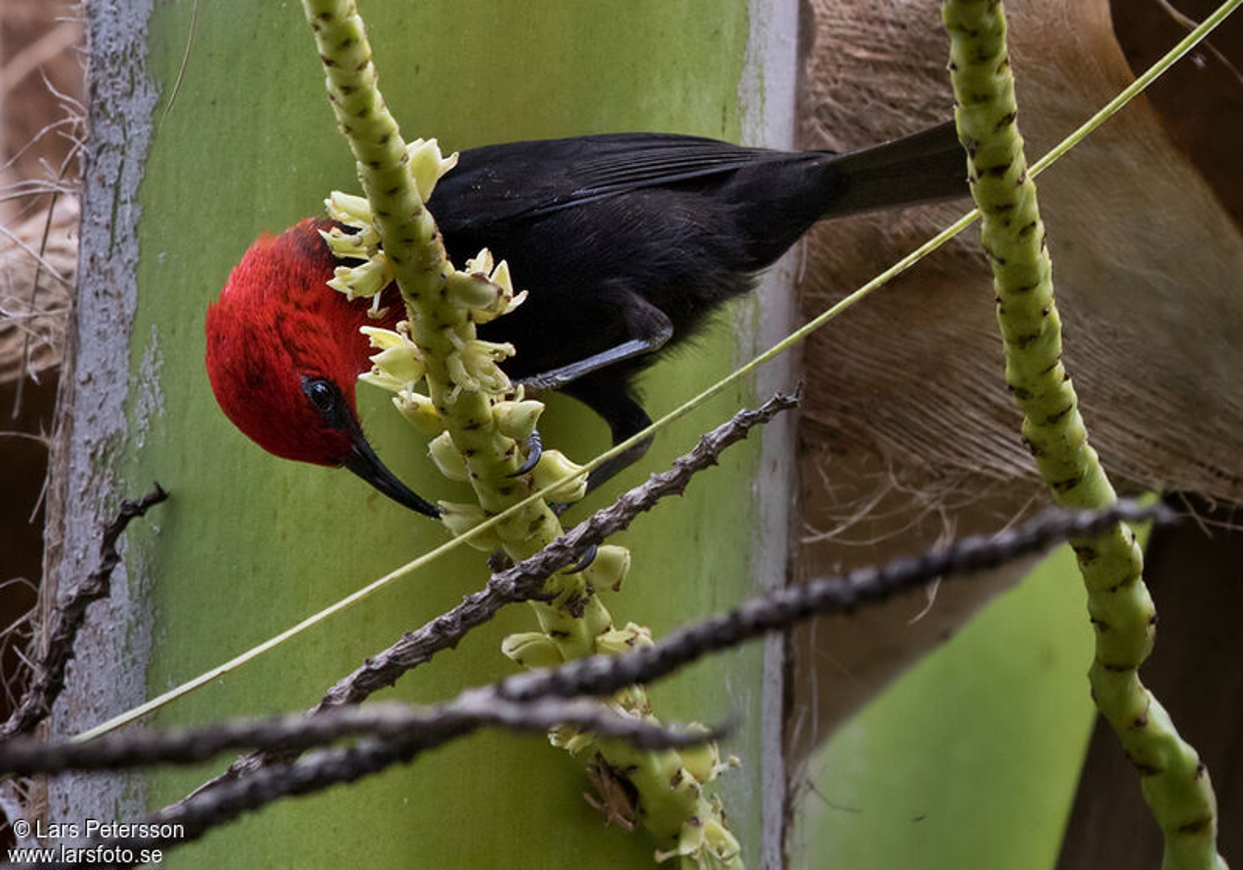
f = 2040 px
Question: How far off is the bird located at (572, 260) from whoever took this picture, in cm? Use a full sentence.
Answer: Looking through the camera, the bird located at (572, 260) is about 27 centimetres away.

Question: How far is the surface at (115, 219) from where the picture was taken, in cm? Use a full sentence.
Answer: The surface at (115, 219) lies at roughly 25 centimetres from the camera.

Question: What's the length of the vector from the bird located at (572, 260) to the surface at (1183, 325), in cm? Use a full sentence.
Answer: The real-world distance between the bird located at (572, 260) and the surface at (1183, 325) is approximately 8 centimetres.

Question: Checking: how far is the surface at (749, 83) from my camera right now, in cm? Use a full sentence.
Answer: From the viewpoint of this photo, the surface at (749, 83) is 27 centimetres away.

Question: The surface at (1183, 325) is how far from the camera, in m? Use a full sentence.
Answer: Relative to the camera, the surface at (1183, 325) sits at a depth of 0.28 metres.

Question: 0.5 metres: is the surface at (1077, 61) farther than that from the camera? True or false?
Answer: false

